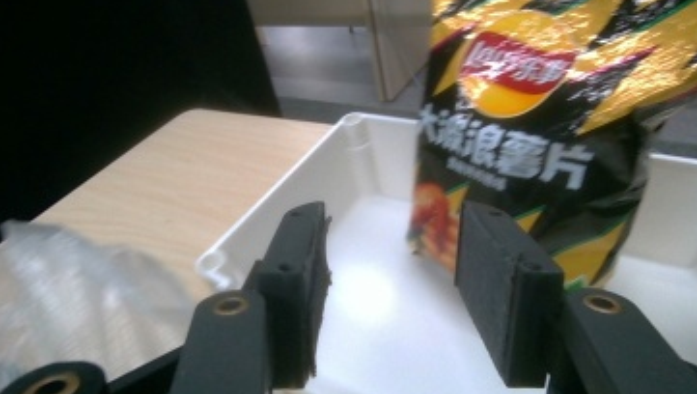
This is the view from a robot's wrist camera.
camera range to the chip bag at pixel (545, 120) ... 195 millimetres
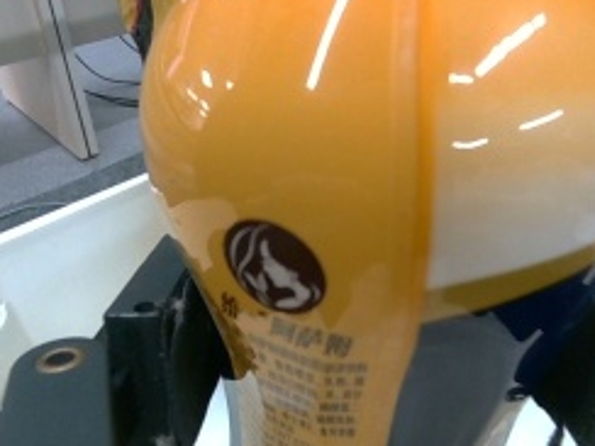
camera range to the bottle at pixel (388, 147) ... 48 millimetres
